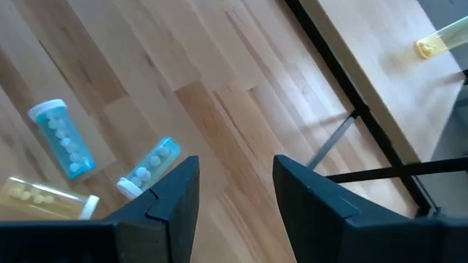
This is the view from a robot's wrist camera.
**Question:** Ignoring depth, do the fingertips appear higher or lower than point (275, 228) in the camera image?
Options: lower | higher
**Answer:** higher

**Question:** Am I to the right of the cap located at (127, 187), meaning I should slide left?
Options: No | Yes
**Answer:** Yes

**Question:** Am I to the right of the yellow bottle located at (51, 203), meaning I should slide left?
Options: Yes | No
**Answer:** Yes

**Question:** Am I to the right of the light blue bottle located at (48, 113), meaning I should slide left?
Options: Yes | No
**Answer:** Yes

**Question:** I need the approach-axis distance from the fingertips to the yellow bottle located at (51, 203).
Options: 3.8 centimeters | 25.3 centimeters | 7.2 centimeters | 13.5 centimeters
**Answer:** 7.2 centimeters

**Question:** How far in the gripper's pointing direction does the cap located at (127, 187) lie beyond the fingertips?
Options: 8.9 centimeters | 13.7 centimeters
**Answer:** 8.9 centimeters

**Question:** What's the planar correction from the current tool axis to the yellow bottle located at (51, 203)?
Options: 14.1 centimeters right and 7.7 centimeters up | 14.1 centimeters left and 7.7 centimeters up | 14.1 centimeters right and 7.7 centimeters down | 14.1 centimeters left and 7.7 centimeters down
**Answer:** 14.1 centimeters left and 7.7 centimeters down

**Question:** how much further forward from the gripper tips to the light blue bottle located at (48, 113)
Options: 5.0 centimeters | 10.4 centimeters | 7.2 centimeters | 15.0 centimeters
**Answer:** 10.4 centimeters

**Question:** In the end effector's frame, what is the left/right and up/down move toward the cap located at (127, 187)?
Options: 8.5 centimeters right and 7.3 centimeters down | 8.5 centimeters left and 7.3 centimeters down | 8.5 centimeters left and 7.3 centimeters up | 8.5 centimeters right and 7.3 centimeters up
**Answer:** 8.5 centimeters left and 7.3 centimeters down

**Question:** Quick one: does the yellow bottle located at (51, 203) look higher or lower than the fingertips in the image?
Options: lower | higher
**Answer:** lower

